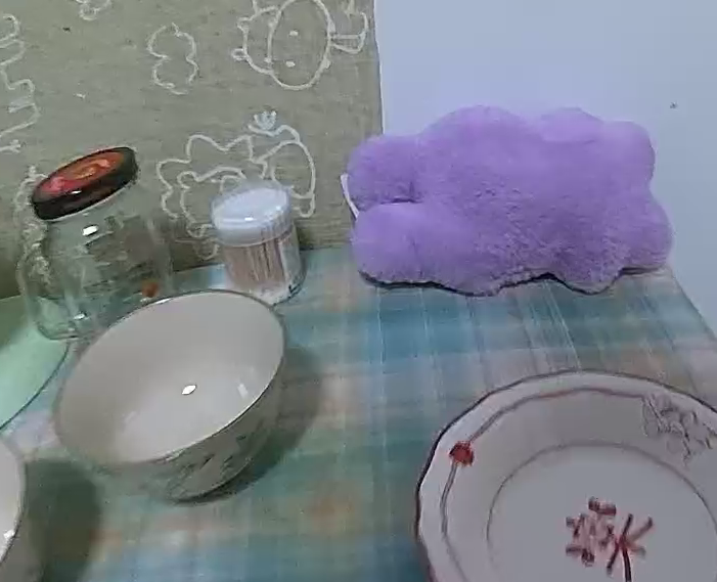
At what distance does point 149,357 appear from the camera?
1.127 feet

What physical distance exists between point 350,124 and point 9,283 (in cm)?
33.5

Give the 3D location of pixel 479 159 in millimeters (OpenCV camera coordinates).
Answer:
(76, -91, 412)

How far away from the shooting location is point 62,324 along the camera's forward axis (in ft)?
1.311

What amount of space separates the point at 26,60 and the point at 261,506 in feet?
1.278

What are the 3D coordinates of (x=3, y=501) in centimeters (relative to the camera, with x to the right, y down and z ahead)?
(-18.8, 9.0, 27.6)

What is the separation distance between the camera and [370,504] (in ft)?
0.982

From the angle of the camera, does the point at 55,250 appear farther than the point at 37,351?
No

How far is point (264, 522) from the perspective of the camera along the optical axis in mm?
300

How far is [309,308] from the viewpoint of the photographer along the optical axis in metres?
0.450

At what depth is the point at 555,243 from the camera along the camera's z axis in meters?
0.414

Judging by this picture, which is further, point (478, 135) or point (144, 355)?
point (478, 135)

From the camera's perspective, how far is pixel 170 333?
349mm

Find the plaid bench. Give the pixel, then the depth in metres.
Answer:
(372,406), 0.358 metres

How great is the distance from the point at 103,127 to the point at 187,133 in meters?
0.070

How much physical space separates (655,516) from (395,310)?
0.740ft

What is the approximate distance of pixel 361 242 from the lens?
43.9 centimetres

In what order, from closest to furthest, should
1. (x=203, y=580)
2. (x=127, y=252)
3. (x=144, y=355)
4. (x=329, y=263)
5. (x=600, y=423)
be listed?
(x=203, y=580) < (x=600, y=423) < (x=144, y=355) < (x=127, y=252) < (x=329, y=263)
